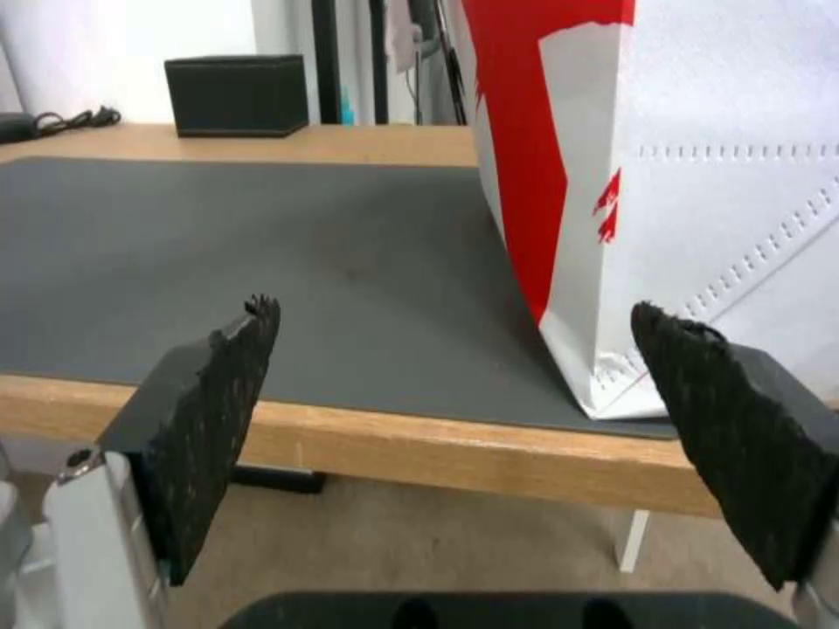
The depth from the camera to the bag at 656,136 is 180 mm.
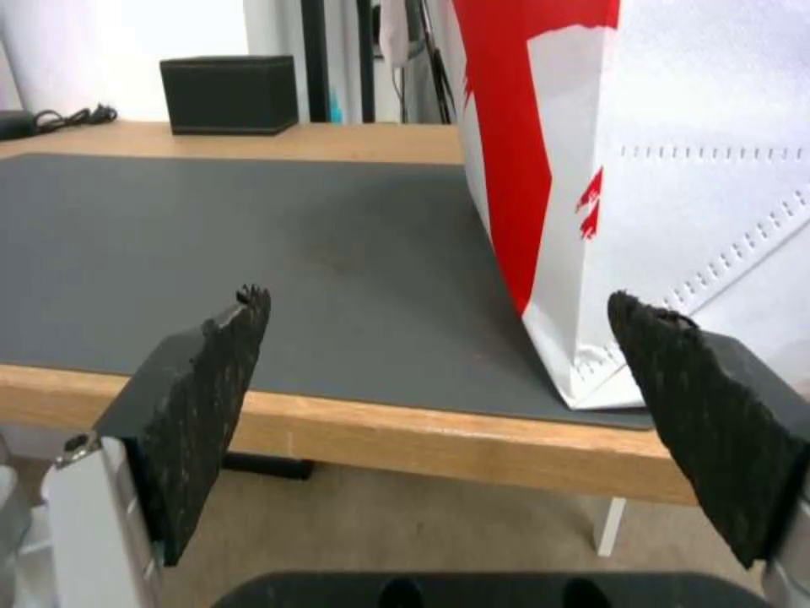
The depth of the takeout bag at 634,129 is 178 mm.
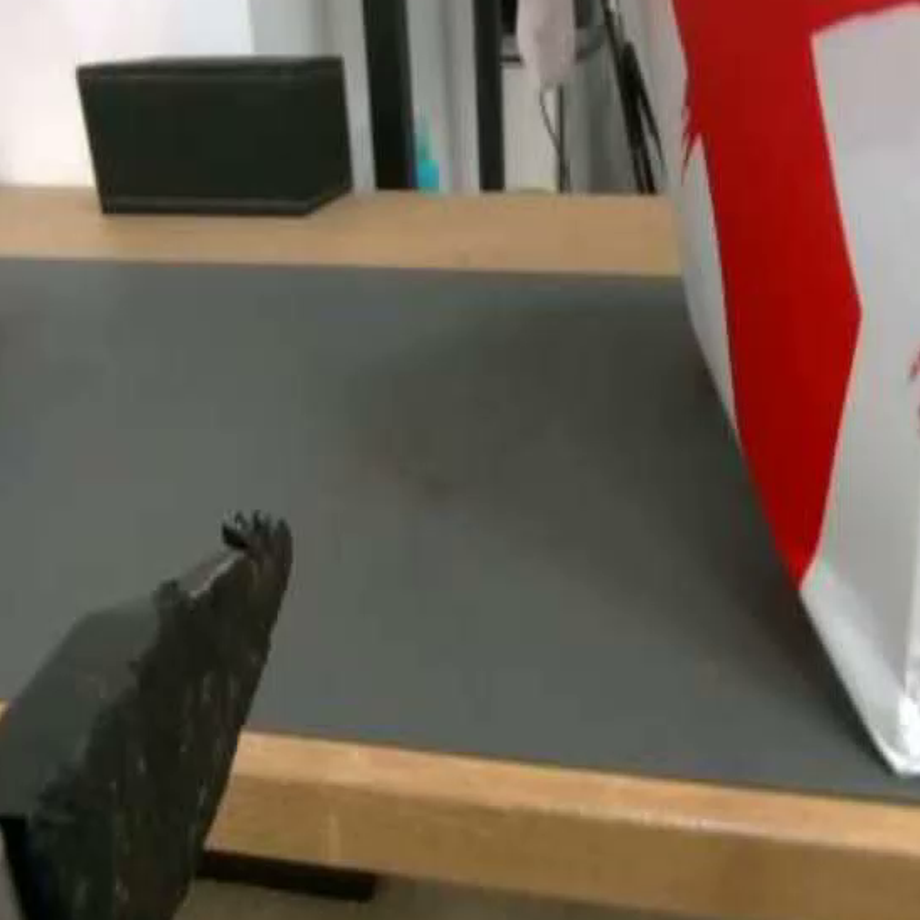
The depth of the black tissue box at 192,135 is 718 mm.
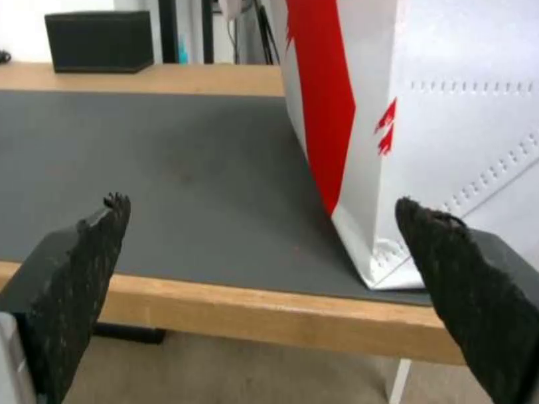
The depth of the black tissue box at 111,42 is 714 mm.
